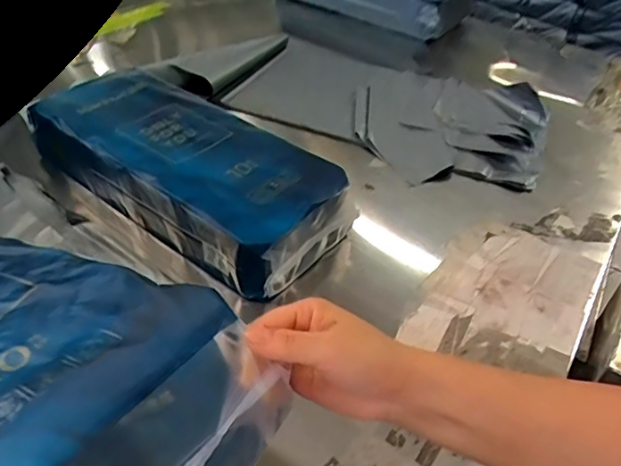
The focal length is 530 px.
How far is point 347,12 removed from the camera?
1.359 metres

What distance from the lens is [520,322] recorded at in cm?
73.4

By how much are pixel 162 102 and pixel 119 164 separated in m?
0.166

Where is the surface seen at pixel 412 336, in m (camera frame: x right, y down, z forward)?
(0.139, 0.140, 0.719)

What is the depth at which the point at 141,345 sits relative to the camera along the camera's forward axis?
0.318 metres

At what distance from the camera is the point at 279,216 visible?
2.293 feet

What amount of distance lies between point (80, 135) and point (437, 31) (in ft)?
2.764

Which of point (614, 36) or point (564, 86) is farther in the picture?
point (614, 36)

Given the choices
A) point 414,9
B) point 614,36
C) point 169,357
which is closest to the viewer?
point 169,357

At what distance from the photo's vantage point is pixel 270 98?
4.141ft

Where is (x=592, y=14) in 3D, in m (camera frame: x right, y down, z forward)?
(0.955, -0.740, 1.792)

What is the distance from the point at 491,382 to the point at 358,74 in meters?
0.905

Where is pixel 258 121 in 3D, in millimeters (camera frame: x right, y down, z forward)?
(-105, -223, 1061)

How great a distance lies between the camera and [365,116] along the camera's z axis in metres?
1.030

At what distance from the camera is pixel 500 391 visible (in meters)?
0.337

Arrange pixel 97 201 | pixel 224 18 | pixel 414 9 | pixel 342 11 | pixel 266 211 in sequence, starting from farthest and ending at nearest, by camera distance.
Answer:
1. pixel 224 18
2. pixel 342 11
3. pixel 414 9
4. pixel 97 201
5. pixel 266 211

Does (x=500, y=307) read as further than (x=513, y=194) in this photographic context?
No

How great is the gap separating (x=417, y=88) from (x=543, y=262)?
445 millimetres

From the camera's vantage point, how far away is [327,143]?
3.296 ft

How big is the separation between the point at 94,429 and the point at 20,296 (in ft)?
0.744

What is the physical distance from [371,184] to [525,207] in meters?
0.271

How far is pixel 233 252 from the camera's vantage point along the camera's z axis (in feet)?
2.289

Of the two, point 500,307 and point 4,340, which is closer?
point 4,340
